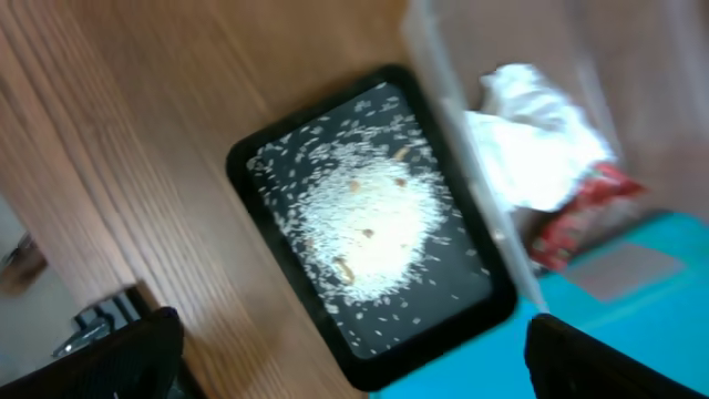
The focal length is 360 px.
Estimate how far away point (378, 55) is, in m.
0.346
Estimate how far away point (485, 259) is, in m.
0.381
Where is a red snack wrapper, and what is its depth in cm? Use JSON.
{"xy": [609, 186], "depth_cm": 36.8}
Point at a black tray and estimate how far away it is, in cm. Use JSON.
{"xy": [456, 306], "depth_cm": 38.7}
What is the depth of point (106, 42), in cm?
32.6
